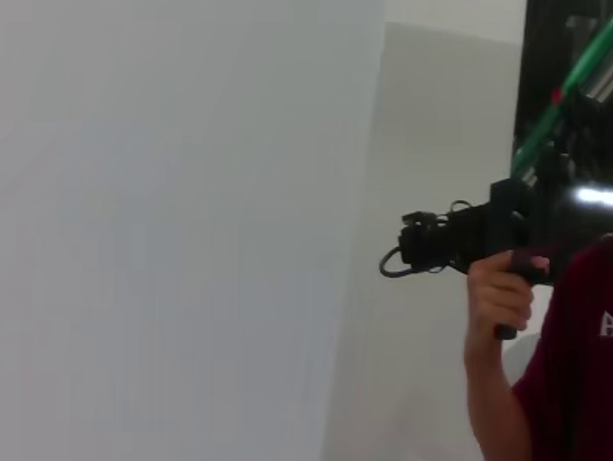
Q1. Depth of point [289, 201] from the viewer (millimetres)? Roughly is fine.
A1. 867

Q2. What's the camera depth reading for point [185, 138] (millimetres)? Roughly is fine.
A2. 865

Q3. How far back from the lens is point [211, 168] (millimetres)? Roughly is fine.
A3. 863

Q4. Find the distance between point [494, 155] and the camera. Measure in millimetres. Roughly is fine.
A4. 1993

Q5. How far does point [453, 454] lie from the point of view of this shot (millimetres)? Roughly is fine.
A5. 1803

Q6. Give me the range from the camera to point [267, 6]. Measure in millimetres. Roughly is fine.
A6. 909

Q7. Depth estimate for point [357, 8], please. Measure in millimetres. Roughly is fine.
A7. 925

